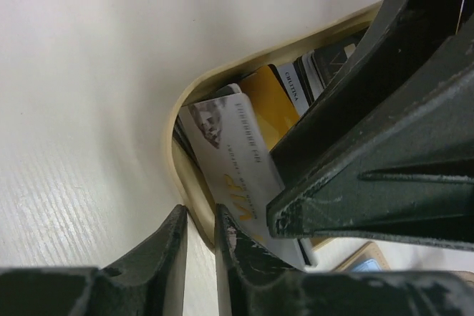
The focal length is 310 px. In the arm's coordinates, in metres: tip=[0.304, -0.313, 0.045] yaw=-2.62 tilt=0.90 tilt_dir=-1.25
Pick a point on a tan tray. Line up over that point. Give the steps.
Tan tray: at (192, 186)
Going straight down, the gripper lands at: (197, 210)
Error right in the picture ≈ -0.002 m
Error up in the picture ≈ 0.012 m
Picture right, in the arm's axes = (cos(yaw), sin(yaw)) = (cos(-2.62), sin(-2.62)) = (-0.867, -0.498)
Picture up, in the arm's axes = (-sin(yaw), cos(yaw)) = (0.498, -0.867)
Move = error right * picture right + error up * picture up = -0.002 * (-0.867, -0.498) + 0.012 * (0.498, -0.867) = (0.008, -0.009) m
New position = tip + move = (0.304, -0.313) + (0.008, -0.009) = (0.312, -0.322) m
Distance to move = sqrt(0.008^2 + (-0.009)^2) = 0.012 m
Lined up before moving (within 0.02 m)? 0.012 < 0.02, so yes
